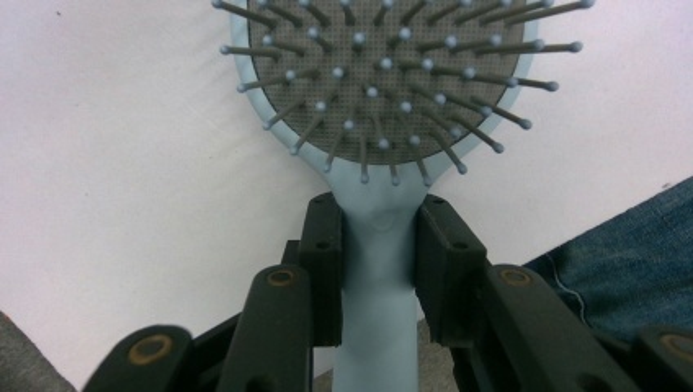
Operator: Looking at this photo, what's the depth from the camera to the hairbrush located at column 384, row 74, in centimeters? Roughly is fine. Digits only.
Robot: 8
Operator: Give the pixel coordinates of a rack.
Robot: No rack in this image
